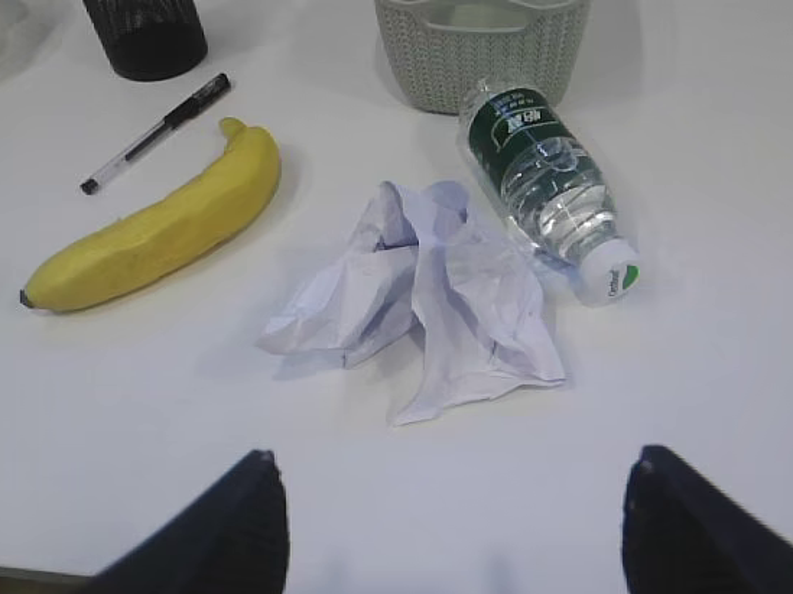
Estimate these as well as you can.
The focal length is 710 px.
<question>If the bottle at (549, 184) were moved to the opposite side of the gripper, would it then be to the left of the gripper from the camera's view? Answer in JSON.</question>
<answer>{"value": "yes"}</answer>
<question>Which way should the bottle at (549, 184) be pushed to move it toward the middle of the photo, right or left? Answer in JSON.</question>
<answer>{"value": "left"}</answer>
